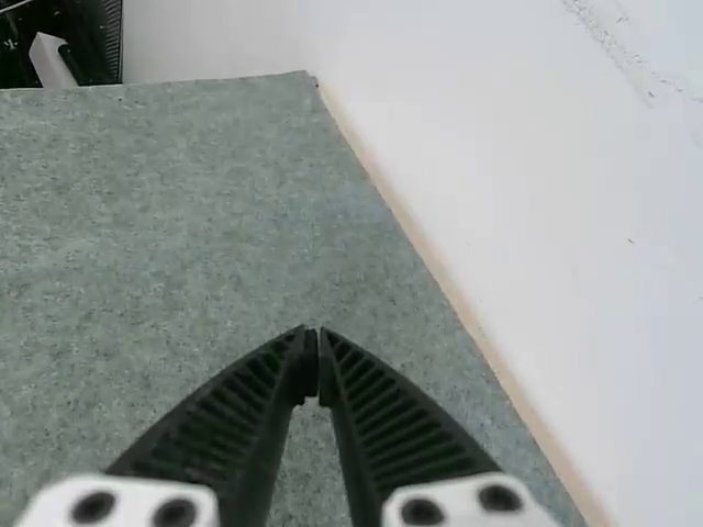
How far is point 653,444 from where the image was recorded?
1.101 ft

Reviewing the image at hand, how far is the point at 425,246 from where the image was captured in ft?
1.43

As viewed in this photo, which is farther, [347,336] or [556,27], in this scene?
[347,336]

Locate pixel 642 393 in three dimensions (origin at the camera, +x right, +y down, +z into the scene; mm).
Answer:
(197, 90, 333)

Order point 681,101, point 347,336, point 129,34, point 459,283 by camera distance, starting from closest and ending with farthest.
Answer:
point 681,101, point 347,336, point 459,283, point 129,34

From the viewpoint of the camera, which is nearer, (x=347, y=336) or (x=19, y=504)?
(x=19, y=504)

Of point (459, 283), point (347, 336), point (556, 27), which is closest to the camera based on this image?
point (556, 27)

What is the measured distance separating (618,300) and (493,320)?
0.346 feet

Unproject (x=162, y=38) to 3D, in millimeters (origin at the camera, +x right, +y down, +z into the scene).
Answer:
(-275, -329, 753)

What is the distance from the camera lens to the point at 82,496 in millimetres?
73

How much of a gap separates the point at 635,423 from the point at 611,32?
25.3cm

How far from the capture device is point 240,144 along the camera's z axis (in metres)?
0.43

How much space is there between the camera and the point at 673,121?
27.6 cm

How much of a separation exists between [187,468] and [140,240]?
0.31 metres

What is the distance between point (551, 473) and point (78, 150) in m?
0.43

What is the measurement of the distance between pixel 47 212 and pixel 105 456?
17.2 centimetres

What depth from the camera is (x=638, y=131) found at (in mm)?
291

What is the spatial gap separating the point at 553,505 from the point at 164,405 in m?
0.29

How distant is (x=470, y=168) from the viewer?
0.39 m

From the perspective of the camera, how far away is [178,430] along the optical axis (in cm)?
9.0

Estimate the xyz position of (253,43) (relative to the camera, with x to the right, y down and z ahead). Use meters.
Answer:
(-0.104, -0.243, 0.568)

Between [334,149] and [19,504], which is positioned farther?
[334,149]

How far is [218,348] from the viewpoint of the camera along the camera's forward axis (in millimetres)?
343
